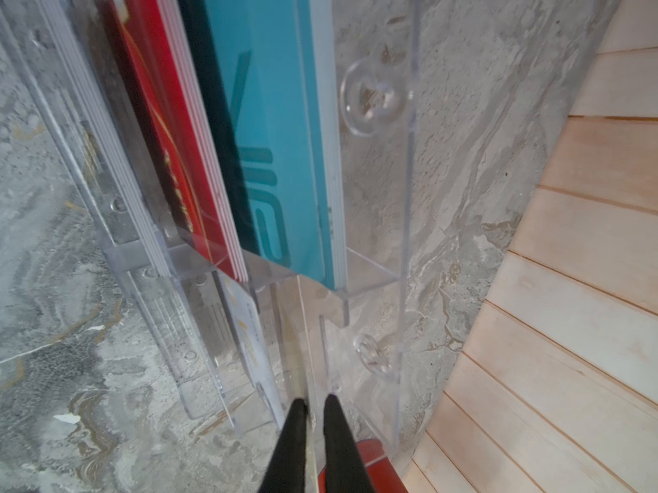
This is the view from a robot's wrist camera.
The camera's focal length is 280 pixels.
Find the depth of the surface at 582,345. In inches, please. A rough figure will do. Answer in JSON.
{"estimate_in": 11}
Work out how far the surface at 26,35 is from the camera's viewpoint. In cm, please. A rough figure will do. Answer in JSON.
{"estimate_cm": 10}
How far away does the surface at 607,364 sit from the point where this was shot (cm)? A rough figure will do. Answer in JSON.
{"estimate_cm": 27}
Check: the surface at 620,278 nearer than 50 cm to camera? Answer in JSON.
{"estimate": true}
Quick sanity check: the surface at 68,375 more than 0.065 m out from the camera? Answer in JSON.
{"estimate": true}
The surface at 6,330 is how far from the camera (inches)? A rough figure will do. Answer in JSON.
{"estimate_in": 5}
